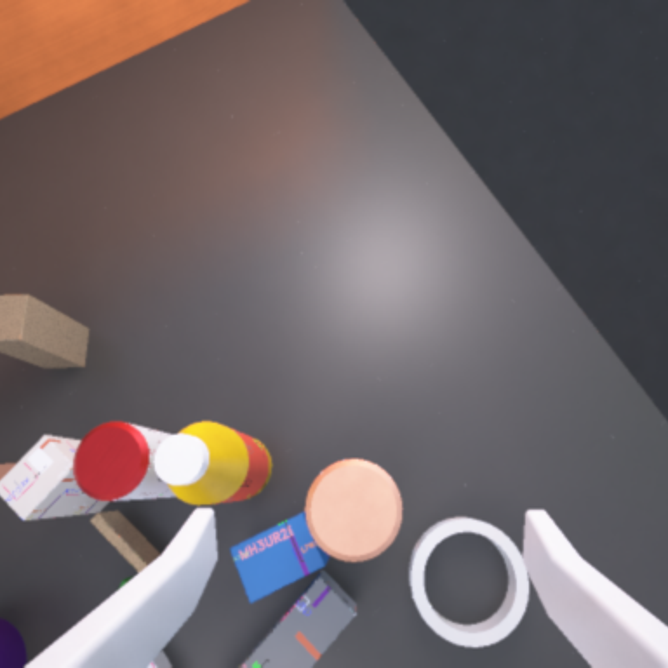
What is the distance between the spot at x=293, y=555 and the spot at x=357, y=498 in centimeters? 9
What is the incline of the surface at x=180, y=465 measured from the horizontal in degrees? 0
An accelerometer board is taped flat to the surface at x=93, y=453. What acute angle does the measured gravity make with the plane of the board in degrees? 90
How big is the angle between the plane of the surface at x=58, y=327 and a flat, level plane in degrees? 90
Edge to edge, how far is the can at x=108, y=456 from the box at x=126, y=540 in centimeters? 4
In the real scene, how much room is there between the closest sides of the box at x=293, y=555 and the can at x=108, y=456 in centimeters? 7
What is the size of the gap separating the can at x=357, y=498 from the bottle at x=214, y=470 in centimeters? 5
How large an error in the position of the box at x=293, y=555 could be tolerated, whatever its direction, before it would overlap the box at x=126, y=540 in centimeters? 7
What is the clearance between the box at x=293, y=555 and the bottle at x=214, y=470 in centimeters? 3
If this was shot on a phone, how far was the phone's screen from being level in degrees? 17
